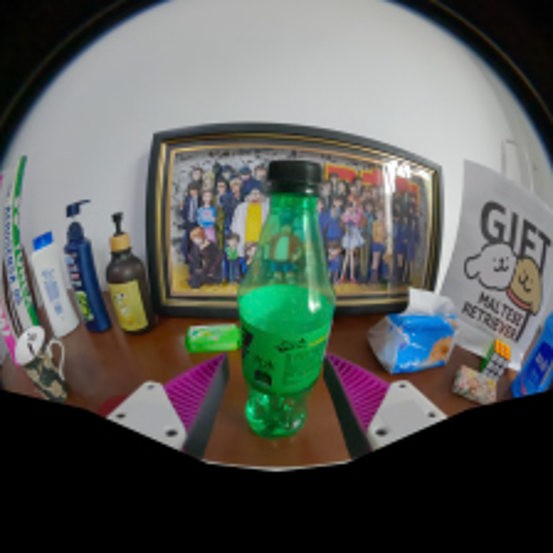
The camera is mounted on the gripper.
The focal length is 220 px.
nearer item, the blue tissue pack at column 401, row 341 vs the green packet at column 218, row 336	the blue tissue pack
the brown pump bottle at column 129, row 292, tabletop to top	16.7 centimeters
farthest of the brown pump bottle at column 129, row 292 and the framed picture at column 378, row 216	the framed picture
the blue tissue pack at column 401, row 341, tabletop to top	8.6 centimeters
